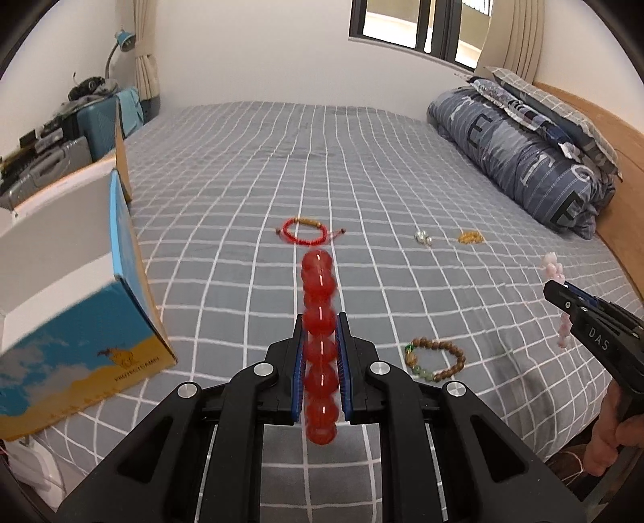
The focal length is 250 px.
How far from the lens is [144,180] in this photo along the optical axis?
464mm

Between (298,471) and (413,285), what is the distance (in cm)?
24.0

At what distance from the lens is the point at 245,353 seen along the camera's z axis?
208 millimetres

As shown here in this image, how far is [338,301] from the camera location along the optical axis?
0.26 metres

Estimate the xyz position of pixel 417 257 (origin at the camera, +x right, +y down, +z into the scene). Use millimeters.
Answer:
(137, -10, 329)

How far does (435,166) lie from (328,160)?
369 millimetres

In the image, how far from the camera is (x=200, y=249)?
0.30m

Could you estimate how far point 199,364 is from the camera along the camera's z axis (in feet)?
0.63

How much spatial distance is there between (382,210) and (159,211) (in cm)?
39.6

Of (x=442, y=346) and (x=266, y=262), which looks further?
(x=266, y=262)

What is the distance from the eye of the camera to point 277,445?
15.0 centimetres

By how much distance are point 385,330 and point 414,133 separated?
986 mm

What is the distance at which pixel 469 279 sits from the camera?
1.018 ft

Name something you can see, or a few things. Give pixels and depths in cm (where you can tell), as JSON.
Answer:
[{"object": "bed", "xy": [241, 180], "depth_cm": 47.2}, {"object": "red bead bracelet", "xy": [320, 345]}]

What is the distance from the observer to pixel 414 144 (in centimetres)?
83.6

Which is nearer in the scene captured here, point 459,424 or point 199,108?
point 459,424

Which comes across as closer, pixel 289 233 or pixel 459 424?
pixel 459 424

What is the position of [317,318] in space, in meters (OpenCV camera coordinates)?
(-0.001, 0.025, 0.115)
